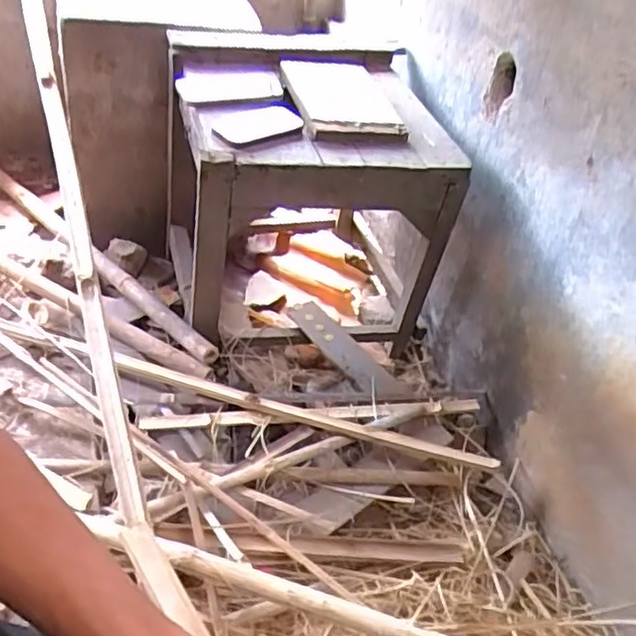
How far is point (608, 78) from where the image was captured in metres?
0.81

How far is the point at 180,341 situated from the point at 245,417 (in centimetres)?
19.9

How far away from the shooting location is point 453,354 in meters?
1.21

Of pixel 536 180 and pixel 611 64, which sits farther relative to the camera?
pixel 536 180

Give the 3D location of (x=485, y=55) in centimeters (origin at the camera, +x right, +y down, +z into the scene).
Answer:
(27.1, -42.6, 103.9)

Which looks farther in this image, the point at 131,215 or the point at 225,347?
the point at 131,215

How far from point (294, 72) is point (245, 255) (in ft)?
1.47

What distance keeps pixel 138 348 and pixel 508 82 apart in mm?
767

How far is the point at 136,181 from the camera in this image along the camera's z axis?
53.77 inches

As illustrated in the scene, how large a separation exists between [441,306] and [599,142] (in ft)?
1.58

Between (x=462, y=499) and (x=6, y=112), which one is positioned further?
(x=6, y=112)

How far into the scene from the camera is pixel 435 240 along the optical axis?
3.561 feet

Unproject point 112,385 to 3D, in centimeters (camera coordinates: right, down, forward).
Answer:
(-31.0, 10.2, 97.0)

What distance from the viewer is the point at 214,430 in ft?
3.40

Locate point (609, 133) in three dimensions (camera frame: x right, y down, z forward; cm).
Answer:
(37.2, -23.5, 81.8)

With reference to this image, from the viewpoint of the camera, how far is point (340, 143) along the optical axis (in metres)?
1.00

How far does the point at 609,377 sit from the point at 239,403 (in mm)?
559

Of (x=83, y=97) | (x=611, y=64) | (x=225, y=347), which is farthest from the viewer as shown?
(x=83, y=97)

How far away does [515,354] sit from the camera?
3.428 feet

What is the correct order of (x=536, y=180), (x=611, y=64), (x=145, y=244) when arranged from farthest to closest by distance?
1. (x=145, y=244)
2. (x=536, y=180)
3. (x=611, y=64)

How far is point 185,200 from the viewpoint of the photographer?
52.98 inches

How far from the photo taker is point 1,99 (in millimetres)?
1545

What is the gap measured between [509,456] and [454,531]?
16.5 centimetres
